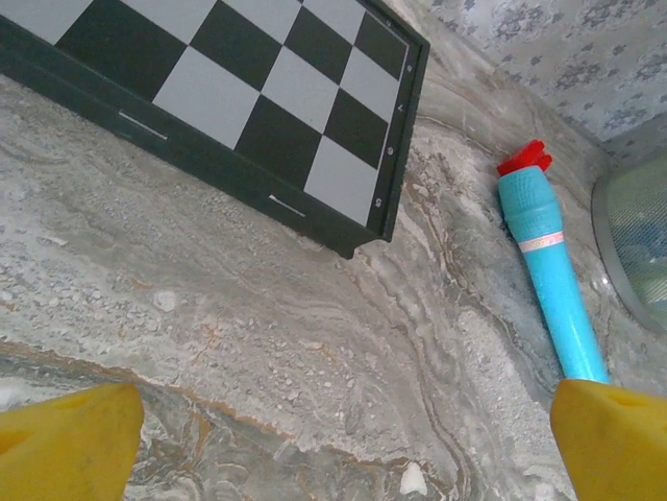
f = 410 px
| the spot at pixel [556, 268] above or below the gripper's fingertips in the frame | above |
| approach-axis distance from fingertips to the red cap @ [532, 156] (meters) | 0.329 |
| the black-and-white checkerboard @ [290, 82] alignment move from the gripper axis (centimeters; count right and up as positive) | (-3.0, 5.8) |
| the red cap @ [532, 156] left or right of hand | right |
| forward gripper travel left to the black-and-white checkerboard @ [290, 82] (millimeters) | 173 |
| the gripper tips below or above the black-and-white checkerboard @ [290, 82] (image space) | below |
